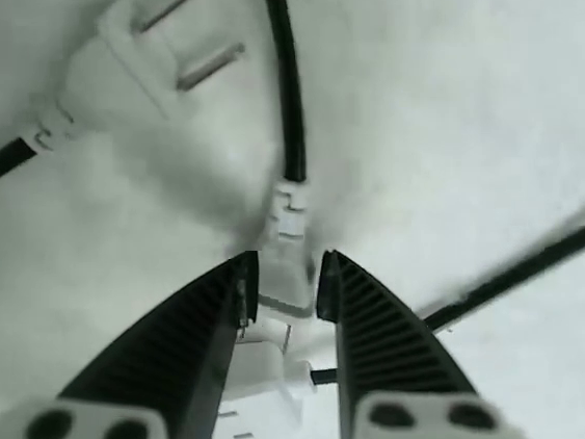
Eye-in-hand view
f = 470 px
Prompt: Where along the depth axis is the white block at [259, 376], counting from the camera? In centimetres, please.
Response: The white block at [259, 376] sits about 14.0 cm away.

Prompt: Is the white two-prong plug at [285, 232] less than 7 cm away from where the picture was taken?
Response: no

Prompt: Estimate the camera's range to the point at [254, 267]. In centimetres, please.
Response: I'd estimate 12.0 cm.

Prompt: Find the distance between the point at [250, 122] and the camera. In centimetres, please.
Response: The depth is 10.1 cm.

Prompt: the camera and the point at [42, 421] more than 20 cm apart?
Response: no

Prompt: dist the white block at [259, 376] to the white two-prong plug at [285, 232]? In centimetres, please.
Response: I'd say 5.0 cm.

